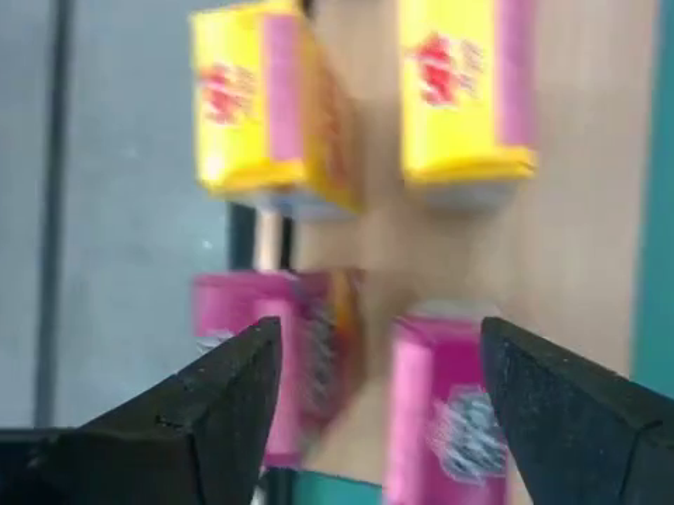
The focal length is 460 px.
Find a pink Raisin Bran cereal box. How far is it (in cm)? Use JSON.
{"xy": [447, 450], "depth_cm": 15.0}
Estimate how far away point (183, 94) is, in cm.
131.2
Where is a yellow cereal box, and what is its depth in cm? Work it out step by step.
Position in the image: (464, 37)
Endpoints: (402, 94), (530, 92)
Size in the image = sqrt((530 - 402)**2 + (94 - 92)**2) = 128 px
Real size ~ 4.1 cm
Depth = focal length * real size / size in the image = 460 * 4.1 / 128 = 14.7 cm
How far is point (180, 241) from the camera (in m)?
1.318
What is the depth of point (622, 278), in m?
0.248
